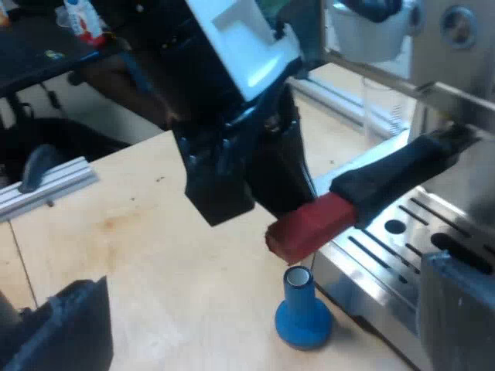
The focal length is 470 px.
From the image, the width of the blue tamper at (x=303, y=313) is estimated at 1.8 in.
